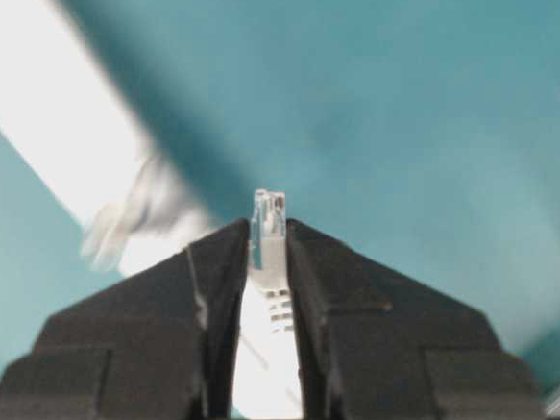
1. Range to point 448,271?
25.3 cm
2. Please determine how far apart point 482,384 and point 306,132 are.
17.9 cm
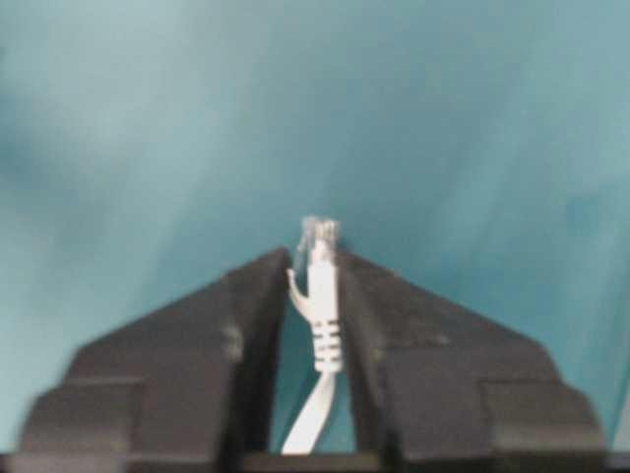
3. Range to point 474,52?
14.8 cm
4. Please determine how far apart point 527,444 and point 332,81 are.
9.7 cm
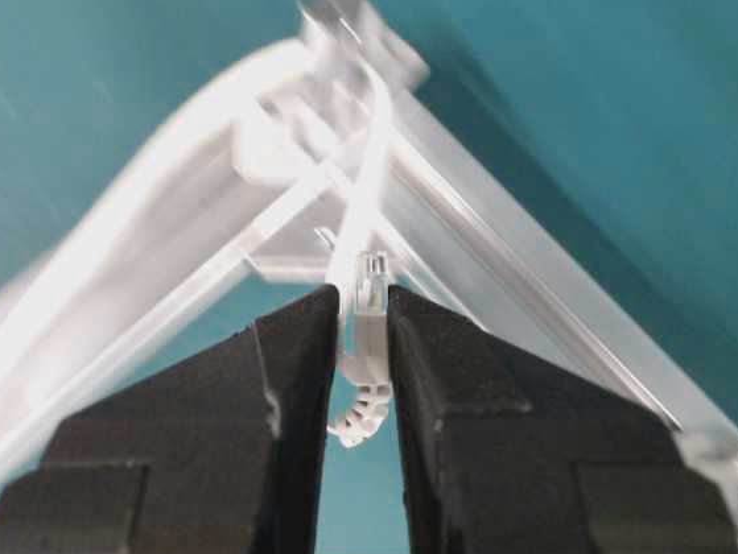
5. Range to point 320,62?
21.1 cm
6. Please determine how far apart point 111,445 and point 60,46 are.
18.4 cm
